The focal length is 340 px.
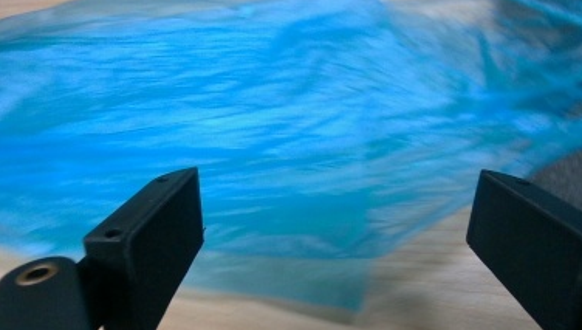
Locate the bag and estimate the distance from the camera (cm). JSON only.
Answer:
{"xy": [284, 124], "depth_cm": 18.6}

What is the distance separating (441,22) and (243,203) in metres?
0.166

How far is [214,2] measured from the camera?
25.7 cm

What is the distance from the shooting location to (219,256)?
0.496 ft

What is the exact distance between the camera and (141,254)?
0.220ft

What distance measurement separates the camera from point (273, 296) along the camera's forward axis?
138 millimetres

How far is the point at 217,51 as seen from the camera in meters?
0.227

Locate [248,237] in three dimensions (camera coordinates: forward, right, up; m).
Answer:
(0.154, -0.019, -0.033)

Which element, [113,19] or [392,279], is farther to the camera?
[113,19]

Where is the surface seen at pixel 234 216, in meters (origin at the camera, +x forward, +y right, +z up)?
(0.161, -0.027, -0.025)

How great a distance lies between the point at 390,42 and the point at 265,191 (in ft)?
0.400

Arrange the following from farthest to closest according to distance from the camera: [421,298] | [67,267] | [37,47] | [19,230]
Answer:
1. [37,47]
2. [19,230]
3. [421,298]
4. [67,267]

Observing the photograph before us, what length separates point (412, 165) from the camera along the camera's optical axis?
16.1cm

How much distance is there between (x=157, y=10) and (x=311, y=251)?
0.226m

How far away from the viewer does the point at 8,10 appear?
0.988ft

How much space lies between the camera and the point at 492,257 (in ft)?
0.278

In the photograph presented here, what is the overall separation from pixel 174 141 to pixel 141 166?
0.86 inches
